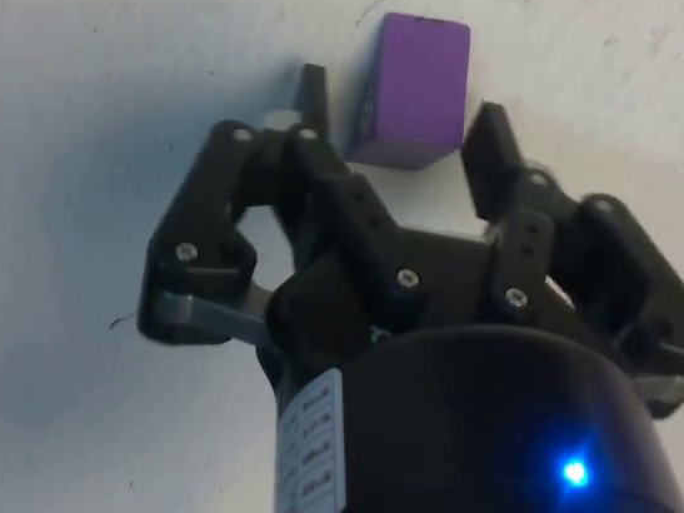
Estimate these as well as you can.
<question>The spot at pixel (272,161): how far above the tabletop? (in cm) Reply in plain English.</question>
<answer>It's 7.2 centimetres up.</answer>
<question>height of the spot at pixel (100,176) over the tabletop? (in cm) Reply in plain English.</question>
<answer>Its height is 0.0 centimetres.</answer>
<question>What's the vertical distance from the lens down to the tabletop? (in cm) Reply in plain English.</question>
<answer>It's 23.1 centimetres up.</answer>
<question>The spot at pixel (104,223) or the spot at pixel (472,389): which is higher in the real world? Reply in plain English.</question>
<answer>It's the spot at pixel (472,389).</answer>
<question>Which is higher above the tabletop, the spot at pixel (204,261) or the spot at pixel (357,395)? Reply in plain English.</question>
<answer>It's the spot at pixel (357,395).</answer>
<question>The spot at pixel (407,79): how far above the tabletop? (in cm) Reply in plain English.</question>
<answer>Its height is 1.7 centimetres.</answer>
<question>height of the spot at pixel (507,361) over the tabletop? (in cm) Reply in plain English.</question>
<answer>Its height is 15.4 centimetres.</answer>
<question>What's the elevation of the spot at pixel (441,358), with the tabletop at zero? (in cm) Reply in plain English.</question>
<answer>It's 15.3 centimetres up.</answer>
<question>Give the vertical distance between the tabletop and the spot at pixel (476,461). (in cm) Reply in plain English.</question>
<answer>Its height is 17.2 centimetres.</answer>
